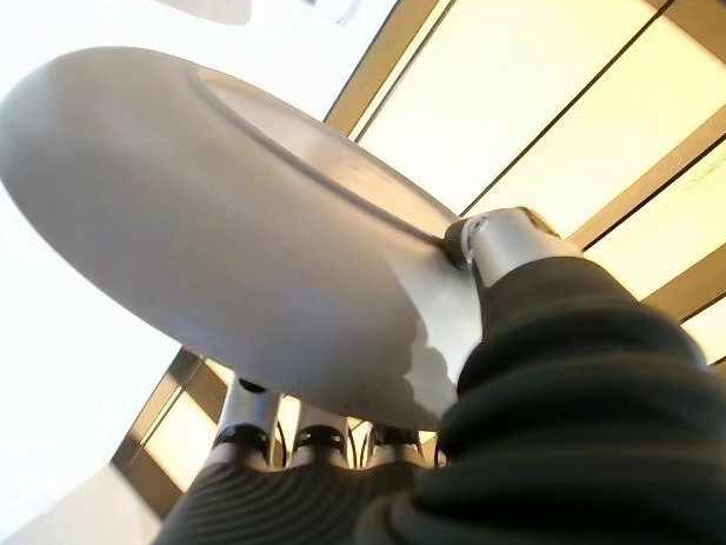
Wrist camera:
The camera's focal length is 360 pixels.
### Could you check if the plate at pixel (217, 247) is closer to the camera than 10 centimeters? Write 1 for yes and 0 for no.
1

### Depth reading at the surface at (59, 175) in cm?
7.6 centimeters

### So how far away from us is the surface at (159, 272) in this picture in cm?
7.6 centimeters

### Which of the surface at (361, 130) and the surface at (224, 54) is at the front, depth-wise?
The surface at (224, 54)

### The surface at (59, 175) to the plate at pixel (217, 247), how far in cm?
3.6 centimeters

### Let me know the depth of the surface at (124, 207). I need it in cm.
7.5 centimeters

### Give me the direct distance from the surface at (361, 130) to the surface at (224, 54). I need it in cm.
32.1 centimeters

